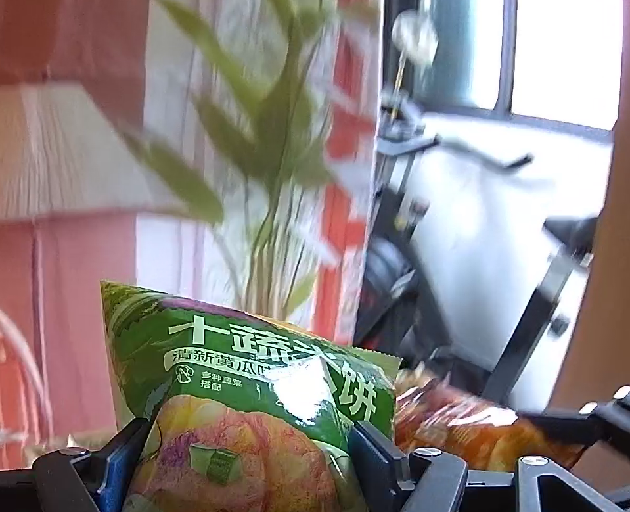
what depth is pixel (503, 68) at Close to 1.52 metres.
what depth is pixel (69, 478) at Close to 0.08 metres.
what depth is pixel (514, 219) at Close to 1.37 metres.
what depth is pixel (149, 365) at Close to 0.13 metres.
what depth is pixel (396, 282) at Close to 1.40 metres.
